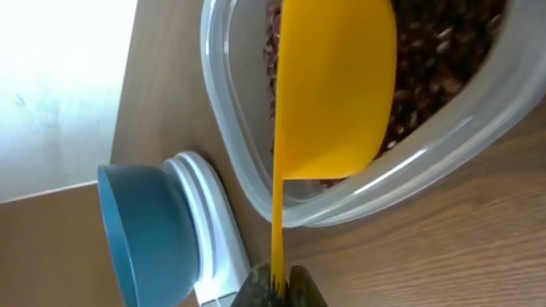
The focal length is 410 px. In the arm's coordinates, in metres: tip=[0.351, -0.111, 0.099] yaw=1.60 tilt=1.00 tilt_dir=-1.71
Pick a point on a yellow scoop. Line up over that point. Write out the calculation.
Yellow scoop: pixel (338, 23)
Where the gripper would land: (531, 183)
Error right in the image ≈ -0.016 m
Error up in the image ≈ 0.058 m
Image right, in the arm's axes = (cos(yaw), sin(yaw)) = (cos(1.60), sin(1.60)) = (-0.029, 1.000)
Image up, in the arm's axes = (-sin(yaw), cos(yaw)) = (-1.000, -0.029)
Move = error right * image right + error up * image up = -0.016 * (-0.029, 1.000) + 0.058 * (-1.000, -0.029) = (-0.058, -0.018) m
New position = tip + move = (0.351, -0.111) + (-0.058, -0.018) = (0.293, -0.129) m
Distance to move = sqrt((-0.058)^2 + (-0.018)^2) = 0.061 m
Lined up before the move (within 0.02 m)? 0.061 >= 0.02, so no
